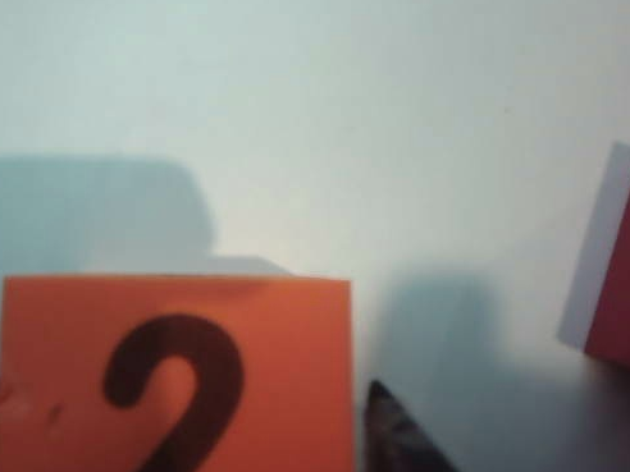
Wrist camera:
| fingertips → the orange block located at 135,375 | 2 centimeters |
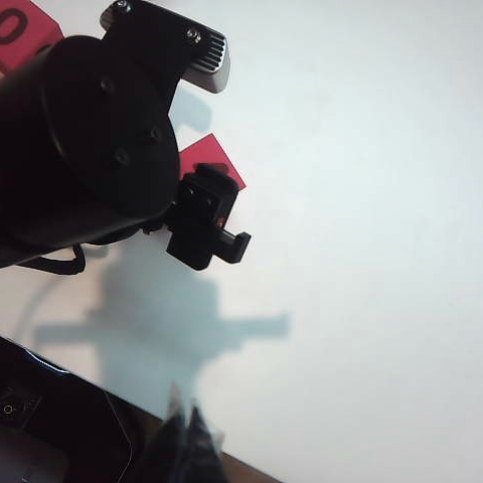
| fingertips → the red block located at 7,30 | 35 centimeters |
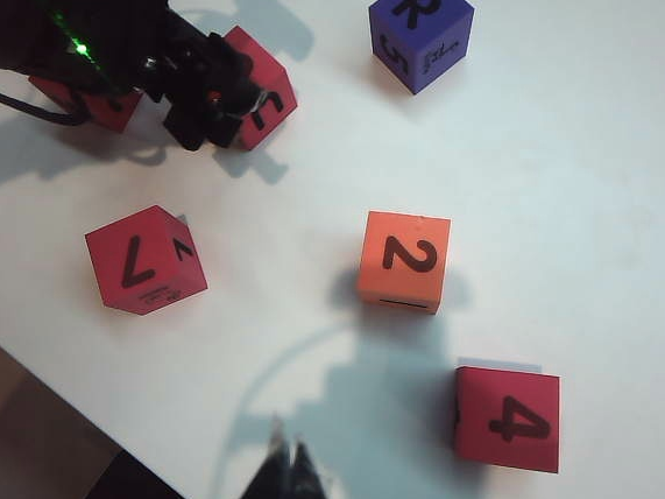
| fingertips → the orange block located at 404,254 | 23 centimeters |
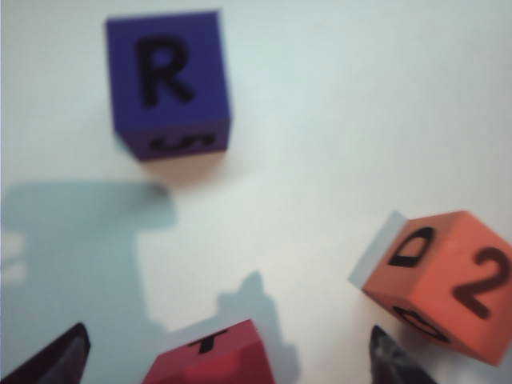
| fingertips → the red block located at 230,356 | 6 centimeters |
